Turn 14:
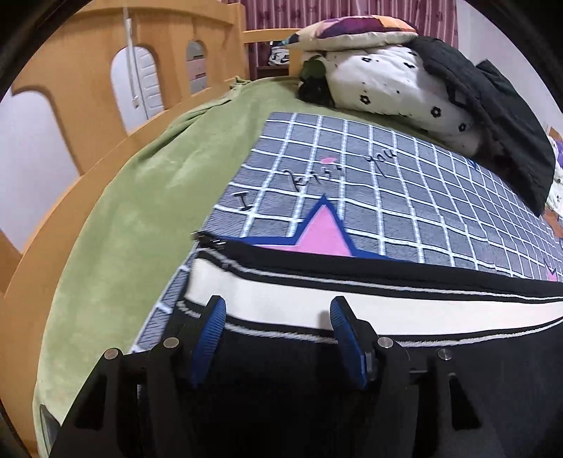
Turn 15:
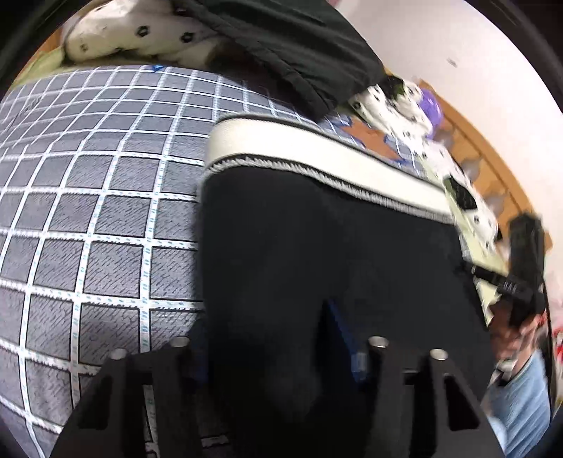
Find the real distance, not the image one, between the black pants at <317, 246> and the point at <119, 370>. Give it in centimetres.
11.8 cm

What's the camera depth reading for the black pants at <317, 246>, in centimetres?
12.8 cm

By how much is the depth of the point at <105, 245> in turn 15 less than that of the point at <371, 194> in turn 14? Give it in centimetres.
12.9 cm

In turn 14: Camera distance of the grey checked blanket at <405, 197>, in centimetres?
22.4 cm

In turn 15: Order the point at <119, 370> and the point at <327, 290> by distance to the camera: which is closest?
The point at <119, 370>

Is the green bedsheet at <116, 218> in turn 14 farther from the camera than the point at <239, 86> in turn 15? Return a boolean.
False

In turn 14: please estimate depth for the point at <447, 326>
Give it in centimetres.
11.8 cm

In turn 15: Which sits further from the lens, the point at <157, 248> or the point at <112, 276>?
The point at <157, 248>

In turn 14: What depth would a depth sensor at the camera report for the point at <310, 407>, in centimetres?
9.4 cm

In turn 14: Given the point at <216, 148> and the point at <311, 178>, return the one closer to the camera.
The point at <311, 178>

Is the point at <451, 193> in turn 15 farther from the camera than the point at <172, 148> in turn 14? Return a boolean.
True

